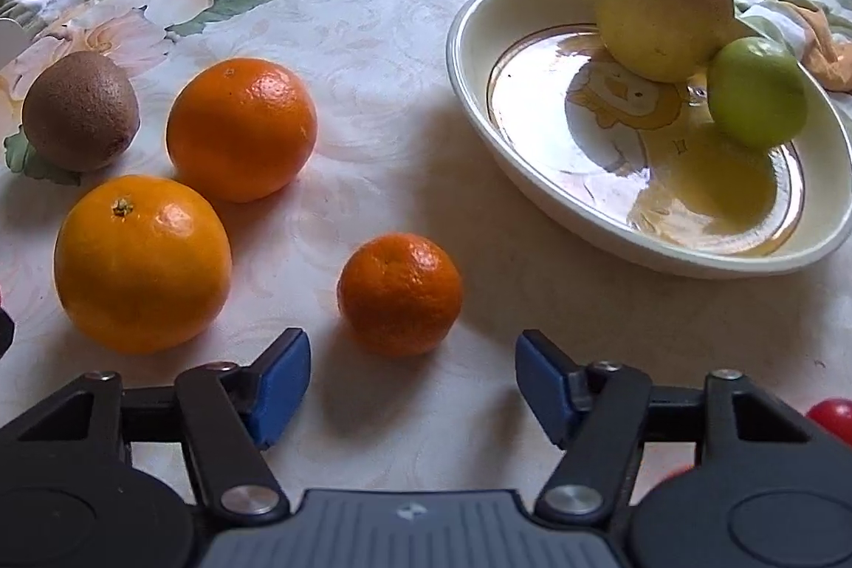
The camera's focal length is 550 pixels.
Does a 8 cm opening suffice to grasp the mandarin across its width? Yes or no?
Yes.
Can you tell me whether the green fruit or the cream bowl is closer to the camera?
The cream bowl.
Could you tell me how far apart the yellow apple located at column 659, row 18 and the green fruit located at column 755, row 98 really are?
Approx. 5.5 cm.
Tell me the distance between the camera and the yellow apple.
Approx. 21.5 cm.
